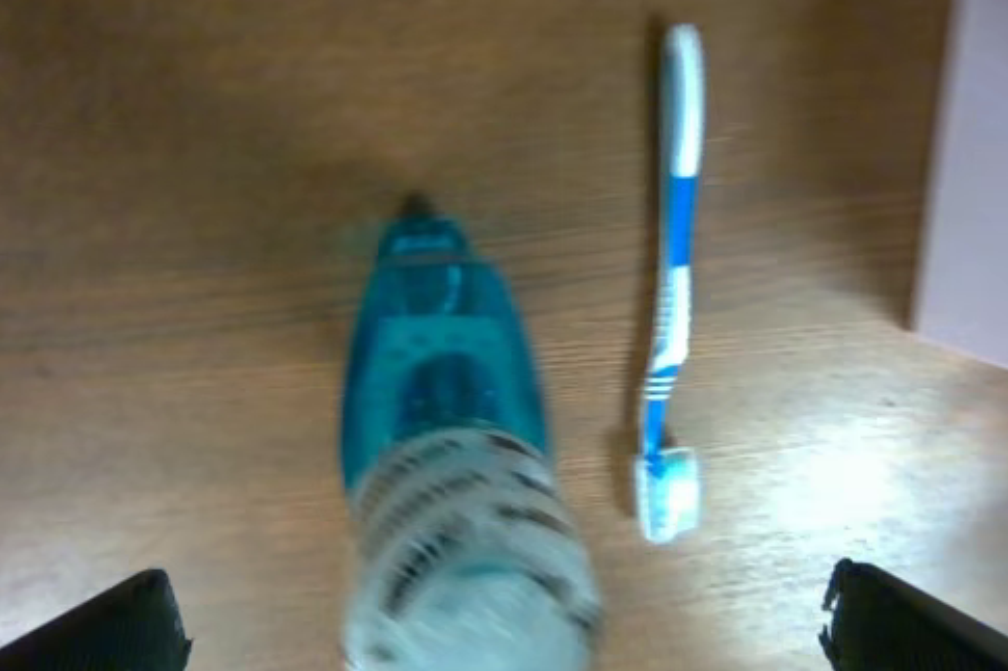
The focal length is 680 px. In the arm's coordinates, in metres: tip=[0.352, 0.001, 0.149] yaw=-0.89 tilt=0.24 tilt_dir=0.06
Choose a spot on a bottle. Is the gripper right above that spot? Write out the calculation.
Bottle: pixel (472, 613)
Spot straight below the gripper: (507, 603)
Error right in the picture ≈ -0.006 m
Error up in the picture ≈ 0.009 m
Picture right, in the arm's axes = (cos(yaw), sin(yaw)) = (cos(-0.89), sin(-0.89)) = (0.629, -0.777)
Picture up, in the arm's axes = (-sin(yaw), cos(yaw)) = (0.777, 0.629)
Move = error right × picture right + error up × picture up = -0.006 × (0.629, -0.777) + 0.009 × (0.777, 0.629) = (0.003, 0.010) m
Target = tip + move = (0.352, 0.001) + (0.003, 0.010) = (0.355, 0.011) m
Distance to move = √(0.003² + 0.010²) = 0.010 m
Lined up (within 0.02 m)? 0.010 < 0.02, so yes
